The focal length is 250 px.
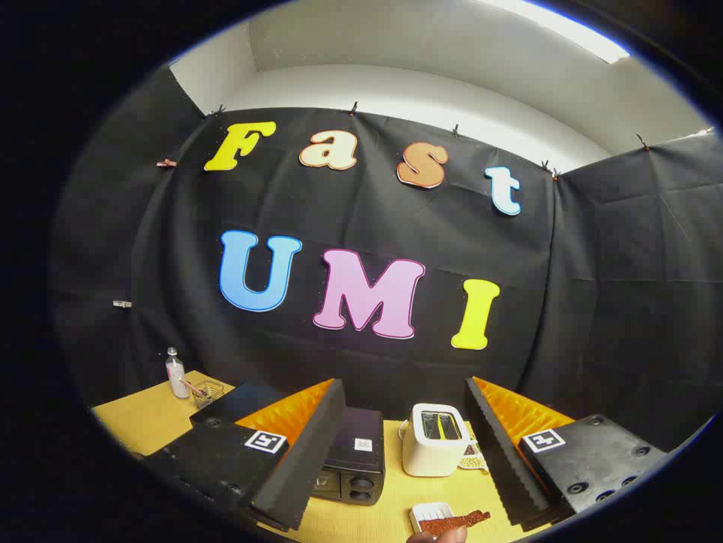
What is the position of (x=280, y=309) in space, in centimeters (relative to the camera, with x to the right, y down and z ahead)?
(-29.5, 15.2, 84.8)

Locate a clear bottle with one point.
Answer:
(175, 373)

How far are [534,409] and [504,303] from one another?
94.0 centimetres

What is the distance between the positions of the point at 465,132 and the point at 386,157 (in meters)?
0.540

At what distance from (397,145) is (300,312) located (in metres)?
0.871

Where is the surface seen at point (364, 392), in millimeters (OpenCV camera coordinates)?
(-4, 508, 810)

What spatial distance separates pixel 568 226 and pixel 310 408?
1336 millimetres

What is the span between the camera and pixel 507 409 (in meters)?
0.083

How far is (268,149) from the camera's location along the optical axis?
914 millimetres

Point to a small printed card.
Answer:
[471,456]

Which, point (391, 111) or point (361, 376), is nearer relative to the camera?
point (361, 376)

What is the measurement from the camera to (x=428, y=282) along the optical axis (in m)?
0.875

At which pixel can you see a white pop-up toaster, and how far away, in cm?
[434, 441], 36.0 cm

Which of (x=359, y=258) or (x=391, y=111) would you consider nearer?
(x=359, y=258)

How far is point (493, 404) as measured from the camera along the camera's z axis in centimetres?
9.2

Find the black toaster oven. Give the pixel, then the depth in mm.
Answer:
[358,460], 272 mm

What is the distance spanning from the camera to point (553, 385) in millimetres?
690

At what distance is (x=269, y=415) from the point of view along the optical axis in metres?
0.093

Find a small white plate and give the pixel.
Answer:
[426, 513]

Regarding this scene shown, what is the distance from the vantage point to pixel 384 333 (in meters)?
0.847

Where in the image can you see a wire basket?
(204, 392)

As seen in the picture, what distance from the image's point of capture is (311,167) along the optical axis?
91.6 cm
